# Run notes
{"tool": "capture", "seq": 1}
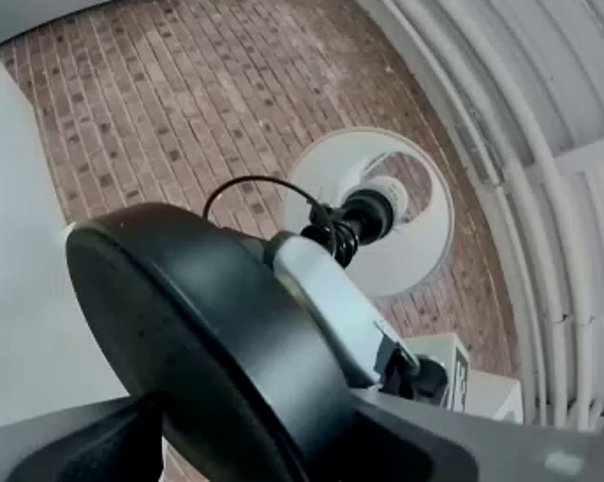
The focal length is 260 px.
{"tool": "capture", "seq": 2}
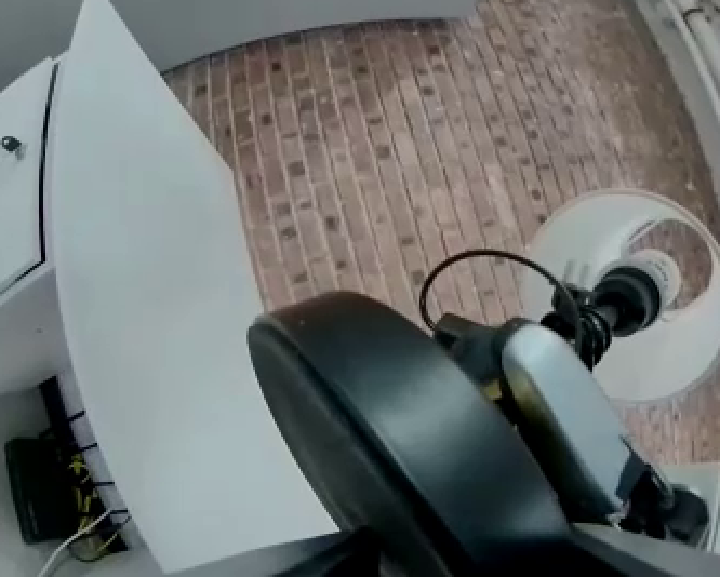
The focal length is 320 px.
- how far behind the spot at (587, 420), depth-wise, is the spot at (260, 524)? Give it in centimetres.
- 34.0 cm
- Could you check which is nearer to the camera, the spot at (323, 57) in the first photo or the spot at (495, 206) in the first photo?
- the spot at (323, 57) in the first photo
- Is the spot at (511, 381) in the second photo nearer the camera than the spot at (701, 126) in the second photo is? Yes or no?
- yes
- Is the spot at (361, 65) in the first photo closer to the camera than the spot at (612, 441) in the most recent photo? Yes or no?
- no
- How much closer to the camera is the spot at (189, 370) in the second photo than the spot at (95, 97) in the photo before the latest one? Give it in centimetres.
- 25.9 cm
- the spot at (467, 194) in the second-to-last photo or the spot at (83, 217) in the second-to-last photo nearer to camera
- the spot at (83, 217) in the second-to-last photo
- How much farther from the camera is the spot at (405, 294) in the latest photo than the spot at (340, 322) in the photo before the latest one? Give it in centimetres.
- 74.7 cm
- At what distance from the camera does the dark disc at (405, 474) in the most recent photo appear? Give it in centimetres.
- 6.5 cm
